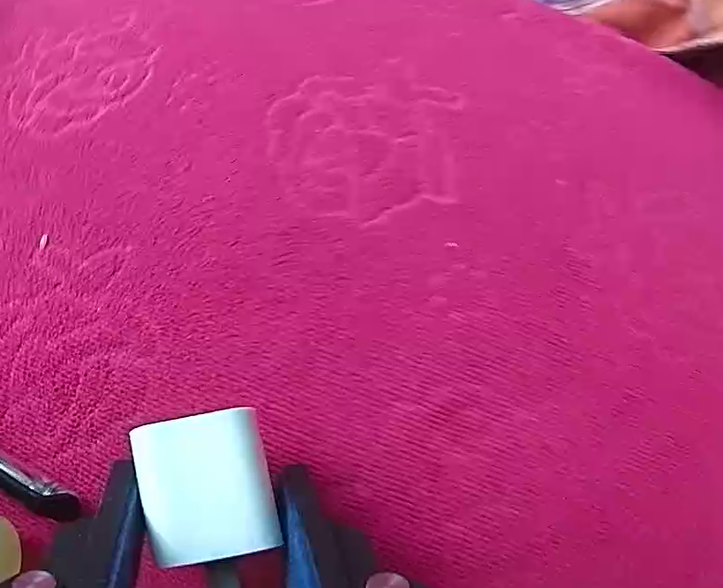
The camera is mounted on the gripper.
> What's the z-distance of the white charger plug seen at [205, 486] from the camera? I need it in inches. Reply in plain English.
The camera is separated from the white charger plug seen at [205, 486] by 3.8 inches.
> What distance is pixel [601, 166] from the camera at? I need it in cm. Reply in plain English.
Relative to the camera, pixel [601, 166] sits at a depth of 18.2 centimeters.
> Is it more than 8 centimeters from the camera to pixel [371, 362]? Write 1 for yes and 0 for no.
1
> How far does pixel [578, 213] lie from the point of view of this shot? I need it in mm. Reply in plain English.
From the viewpoint of this photo, pixel [578, 213] is 174 millimeters away.
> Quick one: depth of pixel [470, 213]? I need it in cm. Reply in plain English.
The camera is separated from pixel [470, 213] by 17.0 centimeters.
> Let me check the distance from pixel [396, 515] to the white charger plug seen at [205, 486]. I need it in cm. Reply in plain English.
The direct distance between pixel [396, 515] and the white charger plug seen at [205, 486] works out to 5.8 centimeters.
